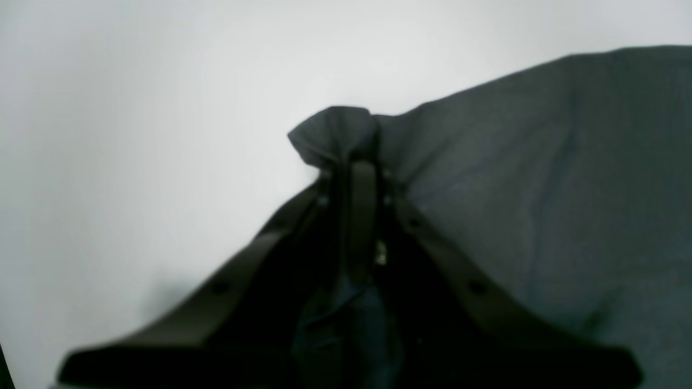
depth of the surface at (335,80)
Don't use digits.
=> fourteen centimetres
Find the real distance, not the image one, between the surface at (147,182) and the surface at (477,256). Don't use digits.
=> seventeen centimetres
Compare the depth of the surface at (147,182) and the surface at (477,256). Which is farther?
=> the surface at (147,182)
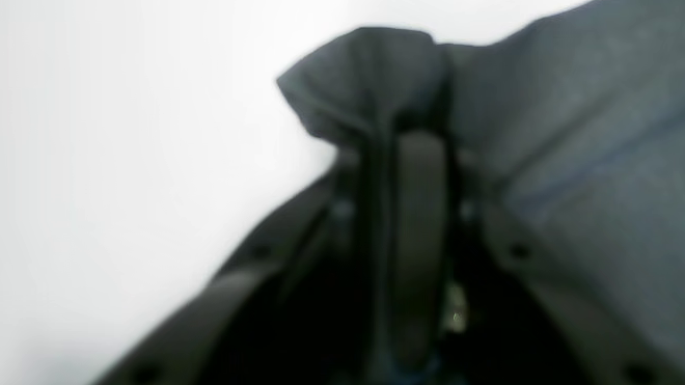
depth of the surface at (673,270)
Don't use digits.
=> twelve centimetres
Find the real distance, not the image one, between the surface at (669,310) and the surface at (183,188). Don't use digits.
=> thirteen centimetres
Compare the depth of the surface at (127,1) and the surface at (553,104). Which is farther?
=> the surface at (127,1)
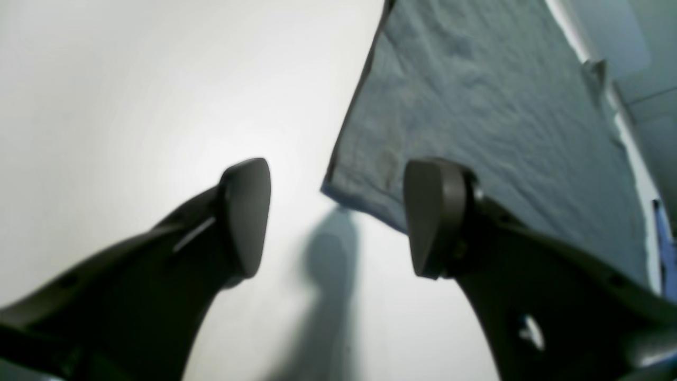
depth of the surface at (321,108)
Don't use digits.
=> fifteen centimetres
Find the real distance, not the image one, between the surface at (57,143) and the surface at (503,143). Don't use digits.
=> thirty centimetres
Compare the depth of the surface at (503,143) and the surface at (117,220). Which is farther?
=> the surface at (503,143)
